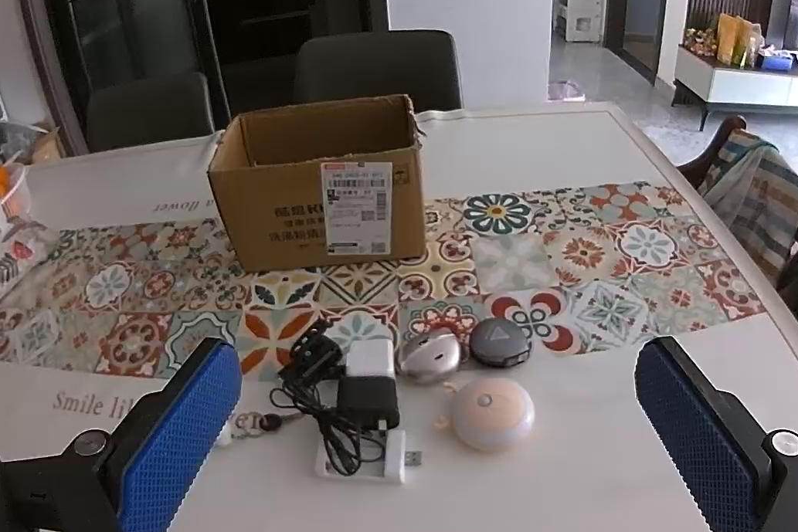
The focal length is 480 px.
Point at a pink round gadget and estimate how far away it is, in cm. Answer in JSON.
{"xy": [497, 415], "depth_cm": 36.7}
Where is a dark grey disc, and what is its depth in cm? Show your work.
Position in the image: (499, 340)
Edges: (468, 339), (531, 346)
Size in the image = √((531 − 468)² + (346 − 339)²) = 63 px
True size ≈ 6.2 cm
Distance = focal length × true size ÷ size in the image = 480 × 6.2 ÷ 63 = 47.2 cm
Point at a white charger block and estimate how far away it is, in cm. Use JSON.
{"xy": [366, 462], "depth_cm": 35.6}
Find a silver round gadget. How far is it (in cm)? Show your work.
Position in the image: (429, 357)
Edges: (397, 369), (460, 346)
Size in the image = √((460 − 397)² + (369 − 346)²) = 67 px
True size ≈ 6.3 cm
Distance = focal length × true size ÷ size in the image = 480 × 6.3 ÷ 67 = 45.1 cm
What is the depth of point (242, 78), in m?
2.403
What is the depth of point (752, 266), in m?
0.523
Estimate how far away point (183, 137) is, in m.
0.941
